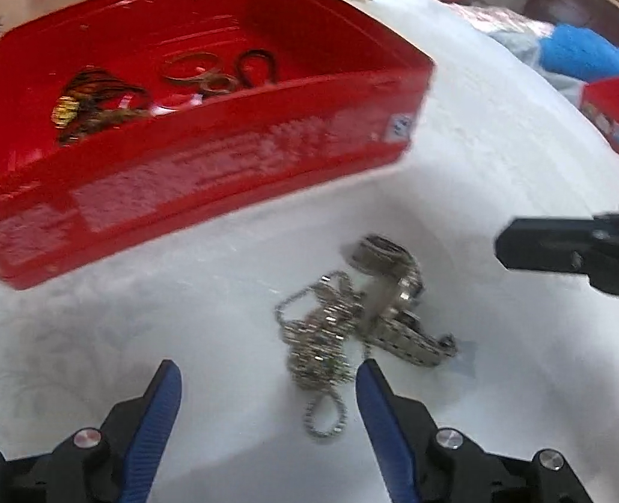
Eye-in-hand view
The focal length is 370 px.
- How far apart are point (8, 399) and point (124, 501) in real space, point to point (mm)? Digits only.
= 113
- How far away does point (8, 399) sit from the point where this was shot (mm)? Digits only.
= 113
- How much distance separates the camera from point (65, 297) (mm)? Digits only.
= 145
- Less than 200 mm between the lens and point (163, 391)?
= Yes
